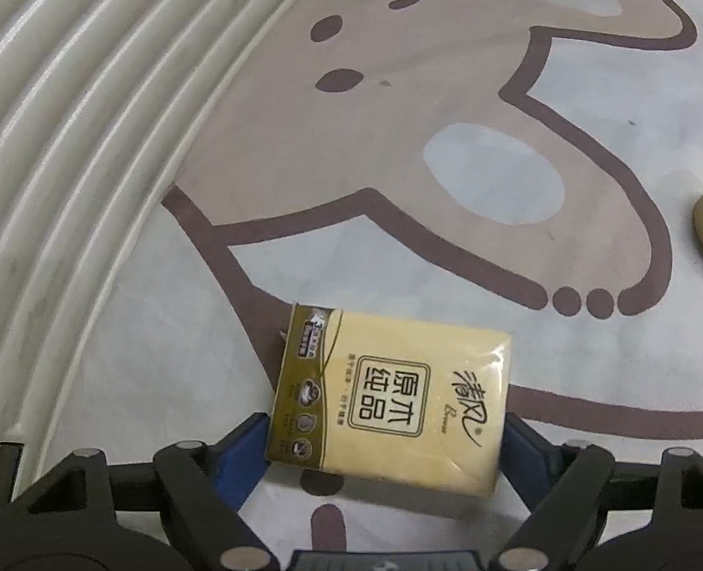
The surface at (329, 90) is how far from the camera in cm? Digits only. 22.5
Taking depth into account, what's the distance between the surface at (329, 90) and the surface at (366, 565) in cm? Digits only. 21.7
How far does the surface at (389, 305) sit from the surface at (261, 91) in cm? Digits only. 14.0
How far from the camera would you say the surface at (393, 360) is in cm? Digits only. 14.2
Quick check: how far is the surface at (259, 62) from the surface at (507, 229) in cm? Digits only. 16.9
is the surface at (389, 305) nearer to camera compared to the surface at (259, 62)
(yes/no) yes
